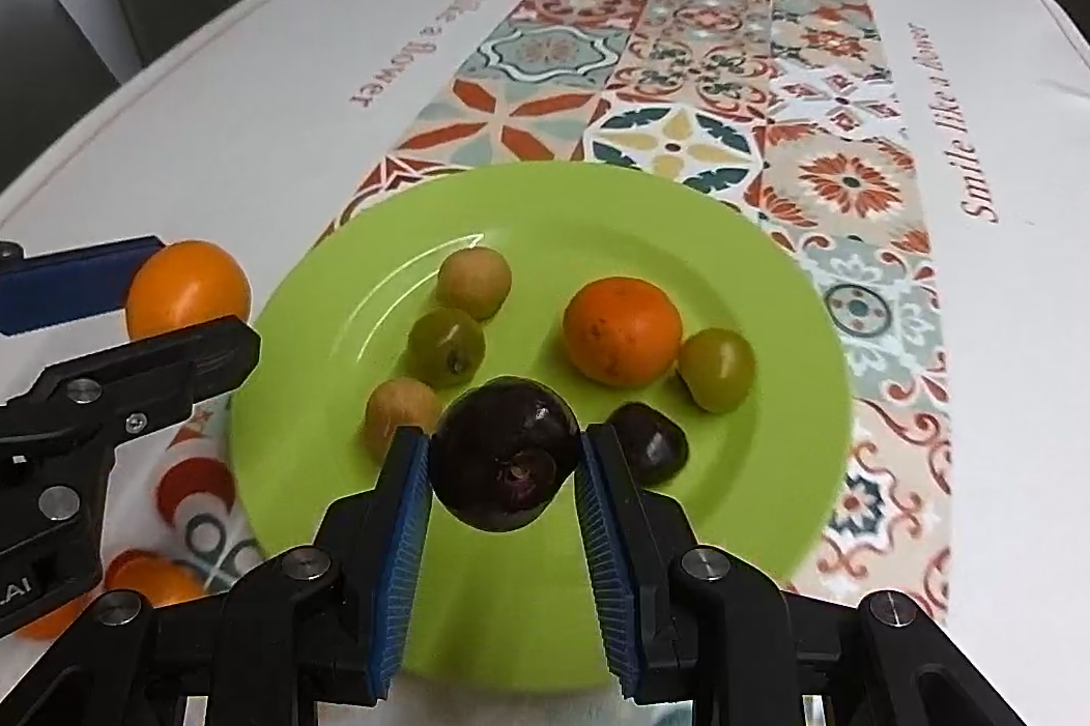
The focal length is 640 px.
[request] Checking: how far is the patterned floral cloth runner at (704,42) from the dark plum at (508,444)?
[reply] 39 cm
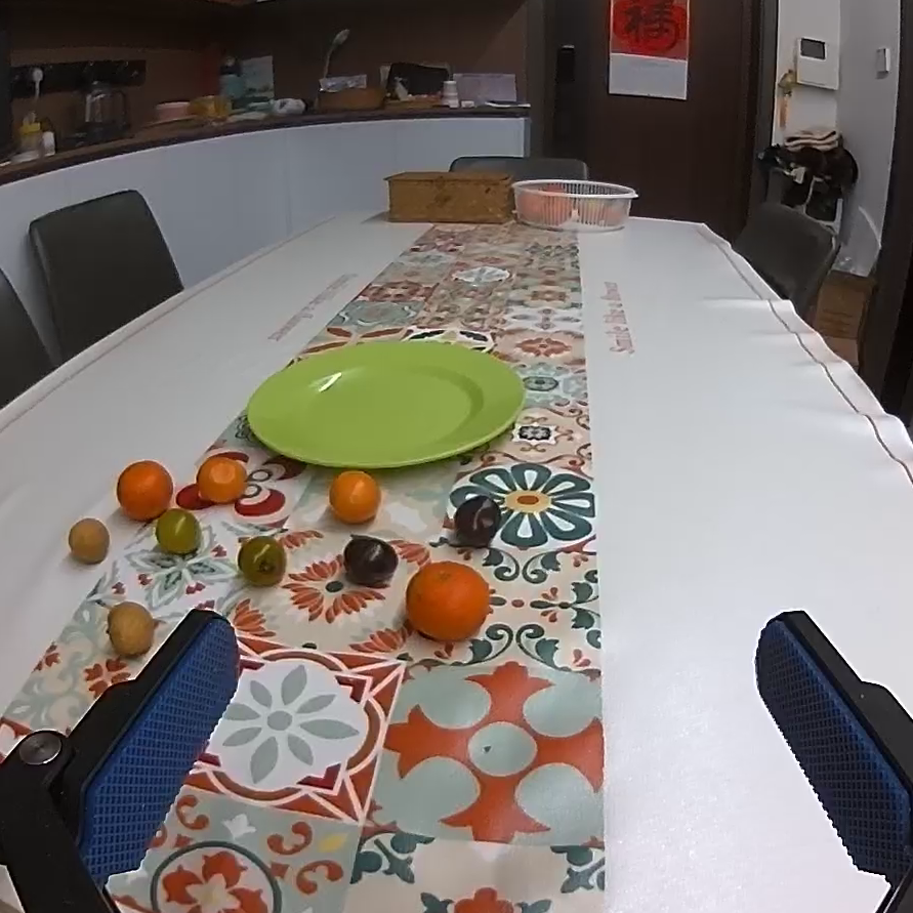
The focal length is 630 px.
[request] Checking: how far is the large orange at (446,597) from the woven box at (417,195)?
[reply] 113 cm
